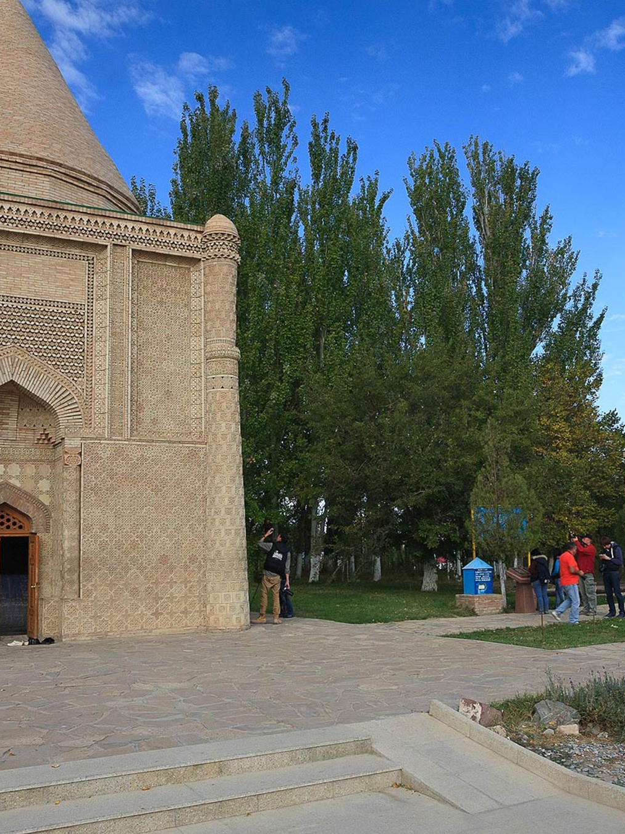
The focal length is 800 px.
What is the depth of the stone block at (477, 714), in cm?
603.1
